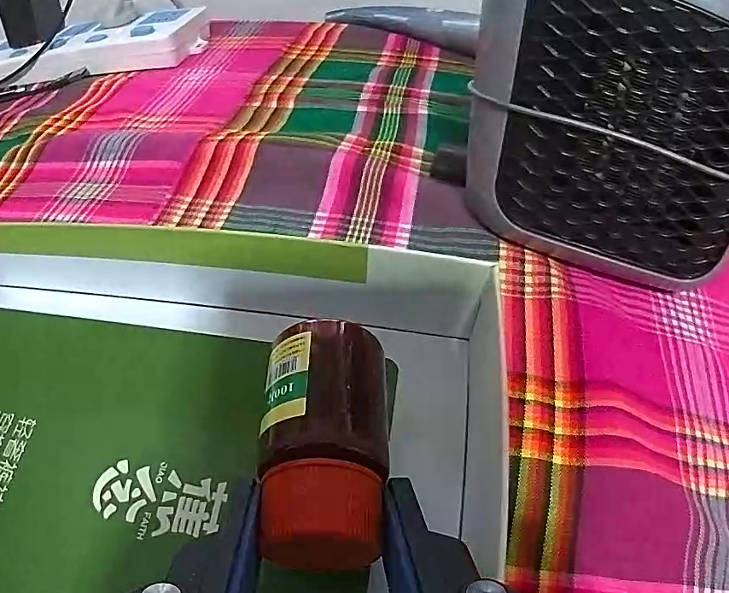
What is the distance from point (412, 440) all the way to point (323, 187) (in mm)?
121

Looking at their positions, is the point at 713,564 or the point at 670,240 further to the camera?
the point at 670,240

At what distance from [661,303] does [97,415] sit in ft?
0.702

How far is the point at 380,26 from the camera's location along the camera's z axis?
0.374 metres

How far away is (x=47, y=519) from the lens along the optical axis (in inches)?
4.69

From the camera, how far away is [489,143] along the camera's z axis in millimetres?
175

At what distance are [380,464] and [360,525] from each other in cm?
1.4

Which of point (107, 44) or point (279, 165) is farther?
point (107, 44)

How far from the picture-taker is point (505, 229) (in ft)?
0.631

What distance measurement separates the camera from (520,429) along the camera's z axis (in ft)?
0.492

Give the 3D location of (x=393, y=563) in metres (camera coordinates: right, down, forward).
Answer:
(0.006, 0.048, 0.087)

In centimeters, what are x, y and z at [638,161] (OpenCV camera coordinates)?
(9.1, -4.7, 15.5)

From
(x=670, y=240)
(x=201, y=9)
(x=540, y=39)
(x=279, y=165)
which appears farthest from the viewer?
(x=201, y=9)

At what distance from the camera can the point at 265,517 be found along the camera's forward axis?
98 millimetres

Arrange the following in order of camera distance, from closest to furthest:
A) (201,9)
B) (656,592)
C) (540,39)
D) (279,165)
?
(656,592), (540,39), (279,165), (201,9)

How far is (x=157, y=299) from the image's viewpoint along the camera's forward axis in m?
0.173

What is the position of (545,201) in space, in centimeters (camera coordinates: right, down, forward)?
(6.4, -3.4, 17.6)

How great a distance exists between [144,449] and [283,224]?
0.107 m

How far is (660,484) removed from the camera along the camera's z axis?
0.137 meters

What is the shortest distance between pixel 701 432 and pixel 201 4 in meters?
0.569

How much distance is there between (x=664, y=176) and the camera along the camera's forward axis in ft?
0.506

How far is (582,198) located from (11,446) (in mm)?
207

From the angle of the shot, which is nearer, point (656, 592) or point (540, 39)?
point (656, 592)
